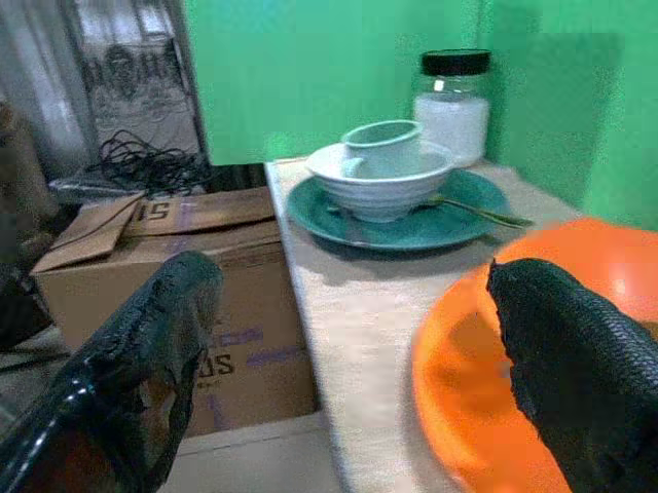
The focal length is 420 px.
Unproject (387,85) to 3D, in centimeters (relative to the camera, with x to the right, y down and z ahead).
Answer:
(8.8, -22.9, 61.2)

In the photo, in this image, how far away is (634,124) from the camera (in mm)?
367

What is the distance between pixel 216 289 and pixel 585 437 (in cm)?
7.4

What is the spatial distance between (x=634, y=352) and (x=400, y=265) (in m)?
0.303

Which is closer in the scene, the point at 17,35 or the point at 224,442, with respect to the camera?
the point at 224,442

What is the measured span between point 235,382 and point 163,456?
0.840 meters

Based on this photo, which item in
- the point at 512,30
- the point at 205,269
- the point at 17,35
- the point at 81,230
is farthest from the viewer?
the point at 17,35

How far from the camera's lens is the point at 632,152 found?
37.2cm

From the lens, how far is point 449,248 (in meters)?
0.386

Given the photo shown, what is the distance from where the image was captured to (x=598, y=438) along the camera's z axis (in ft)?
0.214

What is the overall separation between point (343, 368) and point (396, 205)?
0.181 meters

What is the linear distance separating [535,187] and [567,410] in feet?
1.590

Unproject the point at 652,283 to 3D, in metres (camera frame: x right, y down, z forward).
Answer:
(0.207, 0.027, 0.265)

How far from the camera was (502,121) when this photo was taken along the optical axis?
0.550 metres

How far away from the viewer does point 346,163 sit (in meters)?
0.405

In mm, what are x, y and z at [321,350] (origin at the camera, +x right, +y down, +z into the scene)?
(-4, 72, 280)

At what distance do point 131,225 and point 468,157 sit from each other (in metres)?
0.674

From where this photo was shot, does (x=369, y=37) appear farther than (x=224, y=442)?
No

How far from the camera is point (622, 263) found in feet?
0.905

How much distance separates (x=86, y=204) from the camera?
1172 millimetres

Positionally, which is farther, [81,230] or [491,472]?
[81,230]

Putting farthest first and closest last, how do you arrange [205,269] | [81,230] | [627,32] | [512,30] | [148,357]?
[81,230]
[512,30]
[627,32]
[205,269]
[148,357]

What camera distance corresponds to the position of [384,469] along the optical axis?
202mm
